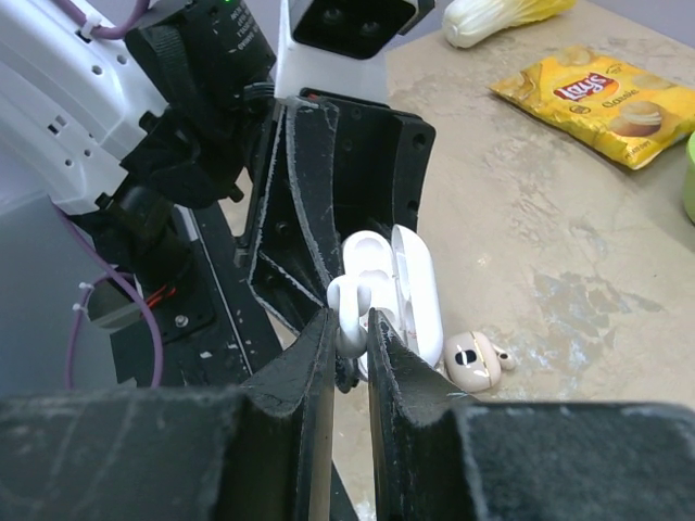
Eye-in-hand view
Between the surface at (422, 29) and the surface at (66, 351), the one lying at greater depth is the surface at (422, 29).
The surface at (377, 75) appears at a camera distance of 20.5 cm.
Of the two, the surface at (508, 165) and the surface at (353, 475), the one nearest the camera is the surface at (353, 475).
The depth of the surface at (13, 195) is 65.0 cm.
The camera's distance to the surface at (49, 140) comes out to 33.1 cm.
Between the surface at (49, 140) and the surface at (377, 75), the distance is 28.1 cm.
Measured in 3D, the distance from the surface at (66, 351) to the surface at (353, 475) is 35.1 cm.
